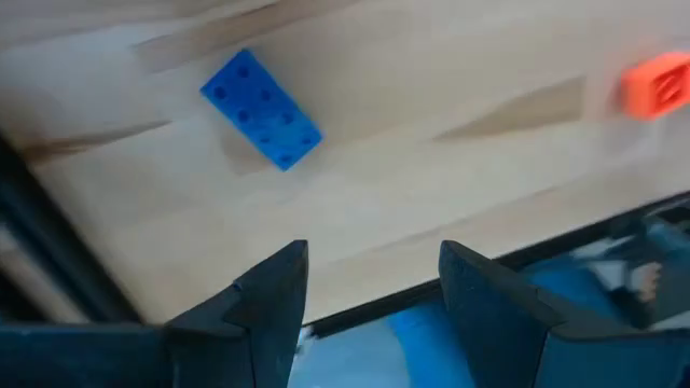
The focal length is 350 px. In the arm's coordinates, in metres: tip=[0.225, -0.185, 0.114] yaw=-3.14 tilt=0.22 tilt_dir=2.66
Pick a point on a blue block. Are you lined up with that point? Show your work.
Blue block: at (262, 95)
Going straight down, the gripper lands at: (325, 142)
Offset right in the image ≈ -0.035 m
Offset up in the image ≈ 0.034 m
Image right, in the arm's axes = (cos(yaw), sin(yaw)) = (cos(-3.14), sin(-3.14)) = (-1.000, -0.002)
Image up, in the arm's axes = (-sin(yaw), cos(yaw)) = (0.002, -1.000)
Move = offset right * image right + offset up * image up = -0.035 * (-1.000, -0.002) + 0.034 * (0.002, -1.000) = (0.035, -0.034) m
Target = tip + move = (0.225, -0.185) + (0.035, -0.034) = (0.260, -0.219) m
Distance to move = sqrt(0.035^2 + (-0.034)^2) = 0.049 m
Lined up (within 0.02 m)? 0.049 >= 0.02, so no
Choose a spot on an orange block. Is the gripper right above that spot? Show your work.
Orange block: at (656, 84)
Going straight down, the gripper lands at: (325, 142)
Offset right in the image ≈ 0.222 m
Offset up in the image ≈ 0.033 m
Image right, in the arm's axes = (cos(yaw), sin(yaw)) = (cos(-3.14), sin(-3.14)) = (-1.000, -0.002)
Image up, in the arm's axes = (-sin(yaw), cos(yaw)) = (0.002, -1.000)
Move = offset right * image right + offset up * image up = 0.222 * (-1.000, -0.002) + 0.033 * (0.002, -1.000) = (-0.222, -0.033) m
Target = tip + move = (0.225, -0.185) + (-0.222, -0.033) = (0.003, -0.218) m
Distance to move = sqrt((-0.222)^2 + (-0.033)^2) = 0.224 m
Lined up (within 0.02 m)? 0.224 >= 0.02, so no
